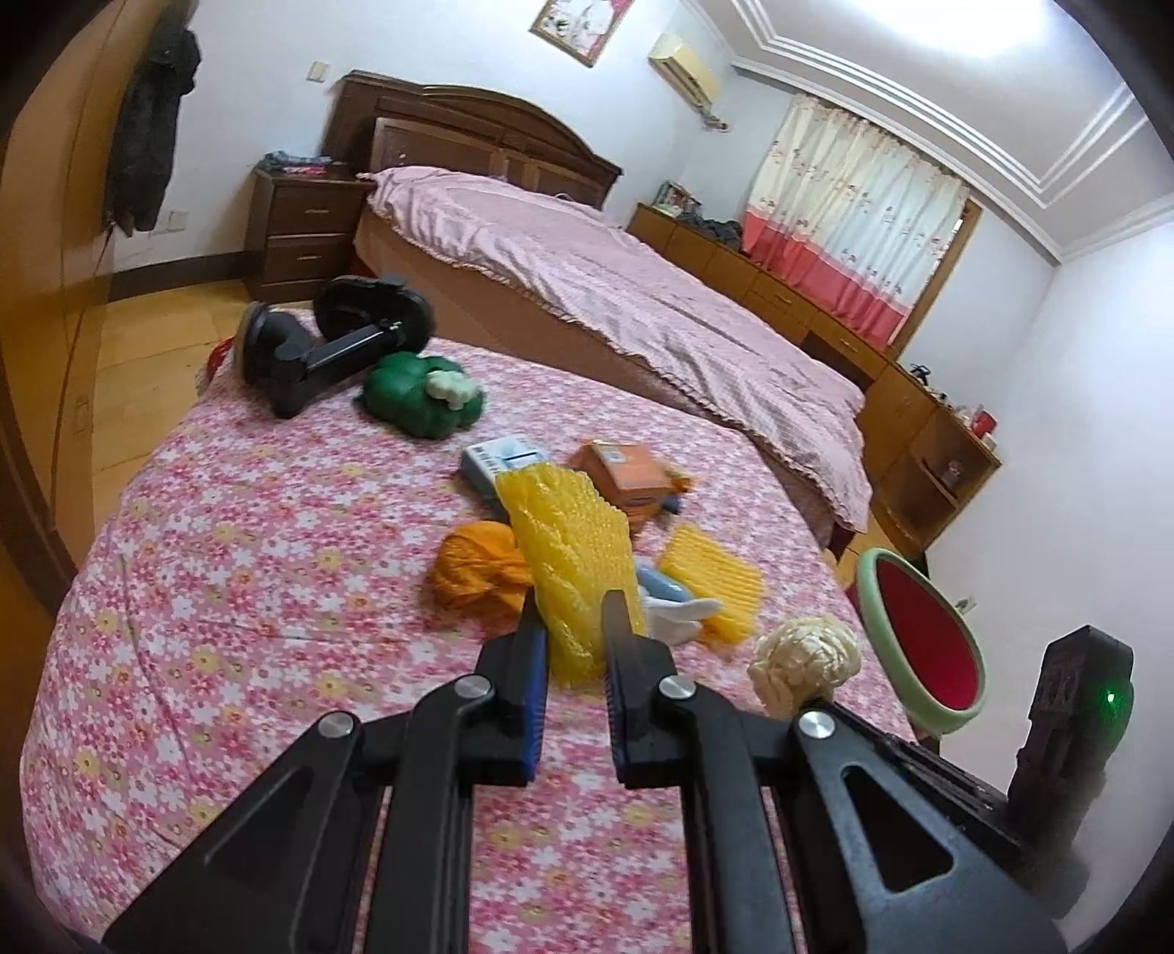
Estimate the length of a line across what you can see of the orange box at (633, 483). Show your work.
True size ≈ 6.3 cm
Edges: (593, 441), (659, 510)
Size in pixels = √((659 - 593)² + (510 - 441)²) = 95 px
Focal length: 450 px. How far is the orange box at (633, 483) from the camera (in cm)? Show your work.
Depth = focal length × true size / size in pixels = 450 × 6.3 / 95 = 29.8 cm
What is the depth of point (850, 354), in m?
2.67
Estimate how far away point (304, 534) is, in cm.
20.3
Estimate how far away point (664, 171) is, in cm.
306.7
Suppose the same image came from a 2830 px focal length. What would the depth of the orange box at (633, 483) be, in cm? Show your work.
Depth = focal length × true size / size in pixels = 2830 × 6.3 / 95 = 187.7 cm
